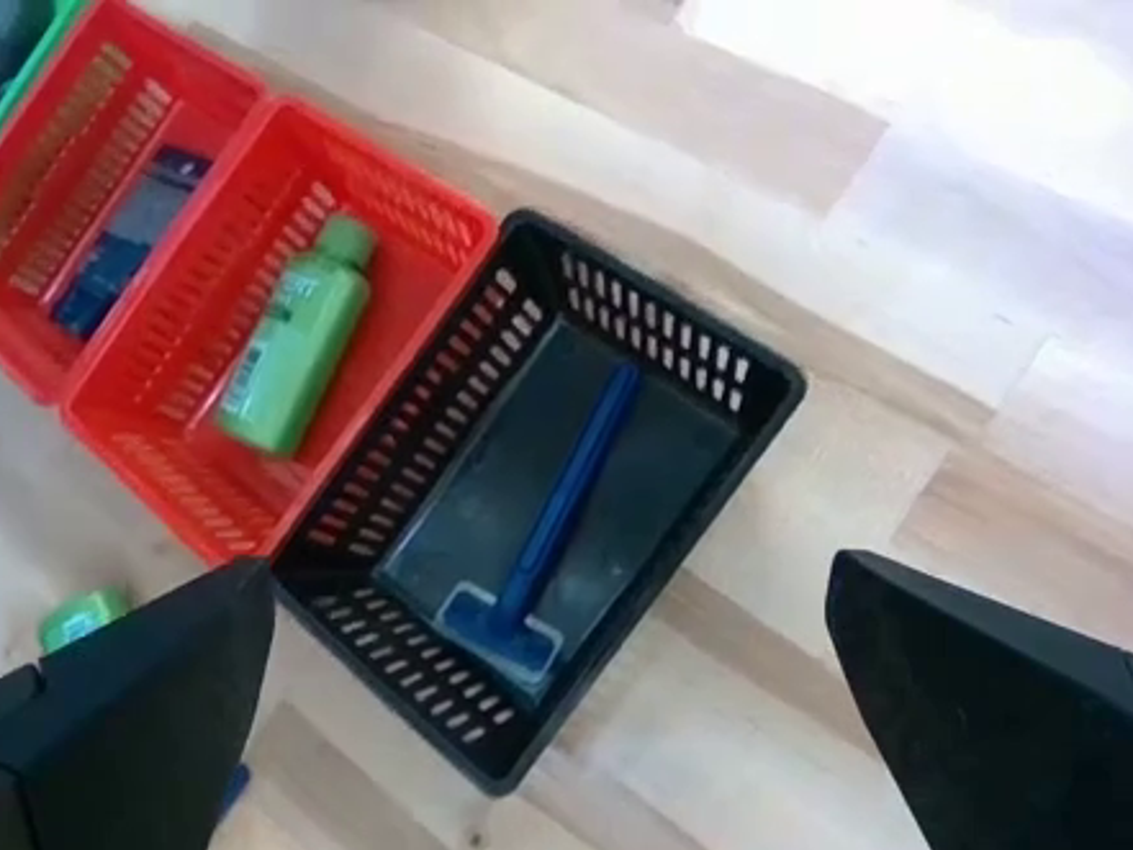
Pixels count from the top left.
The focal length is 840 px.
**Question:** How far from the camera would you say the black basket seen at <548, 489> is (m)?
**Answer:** 0.310

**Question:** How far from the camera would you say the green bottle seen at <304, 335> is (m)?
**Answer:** 0.327

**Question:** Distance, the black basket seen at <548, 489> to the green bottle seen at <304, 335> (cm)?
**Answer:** 11.2

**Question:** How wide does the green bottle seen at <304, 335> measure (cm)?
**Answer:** 3.5

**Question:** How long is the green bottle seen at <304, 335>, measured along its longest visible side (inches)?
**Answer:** 3.9

